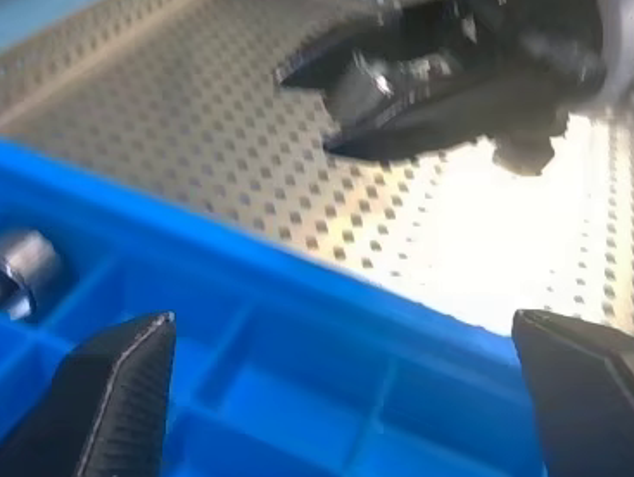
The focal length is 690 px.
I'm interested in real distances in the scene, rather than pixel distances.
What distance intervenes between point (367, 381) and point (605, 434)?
165mm

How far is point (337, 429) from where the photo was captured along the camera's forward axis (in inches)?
9.72

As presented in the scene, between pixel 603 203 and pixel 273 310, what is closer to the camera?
pixel 273 310

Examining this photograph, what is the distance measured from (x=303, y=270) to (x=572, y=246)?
20.5 centimetres

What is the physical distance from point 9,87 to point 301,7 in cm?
28.5

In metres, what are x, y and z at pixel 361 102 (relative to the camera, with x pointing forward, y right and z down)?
(0.228, 0.015, -0.045)

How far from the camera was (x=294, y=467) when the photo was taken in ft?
0.666

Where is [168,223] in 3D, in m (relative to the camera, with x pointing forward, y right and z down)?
(0.242, -0.053, -0.005)

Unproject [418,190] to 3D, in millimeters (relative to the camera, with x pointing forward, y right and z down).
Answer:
(399, 58, -27)

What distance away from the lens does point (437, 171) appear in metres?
0.419

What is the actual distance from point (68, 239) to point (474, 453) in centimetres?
17.0

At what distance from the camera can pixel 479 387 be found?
22.6 cm

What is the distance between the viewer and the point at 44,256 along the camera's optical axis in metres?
0.250

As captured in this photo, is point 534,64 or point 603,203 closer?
point 534,64

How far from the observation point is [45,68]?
0.415m

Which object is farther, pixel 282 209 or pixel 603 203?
pixel 603 203

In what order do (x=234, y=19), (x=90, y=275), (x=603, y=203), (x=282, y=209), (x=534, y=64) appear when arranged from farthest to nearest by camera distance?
(x=234, y=19) > (x=603, y=203) > (x=282, y=209) > (x=90, y=275) > (x=534, y=64)

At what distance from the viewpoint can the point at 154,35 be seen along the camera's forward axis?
509 mm

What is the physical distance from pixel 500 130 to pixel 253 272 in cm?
9.5

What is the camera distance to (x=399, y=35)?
0.256 m

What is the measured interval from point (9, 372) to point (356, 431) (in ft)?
0.400

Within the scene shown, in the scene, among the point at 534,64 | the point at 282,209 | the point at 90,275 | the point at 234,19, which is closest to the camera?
the point at 534,64

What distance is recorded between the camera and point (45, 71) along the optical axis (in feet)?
1.362
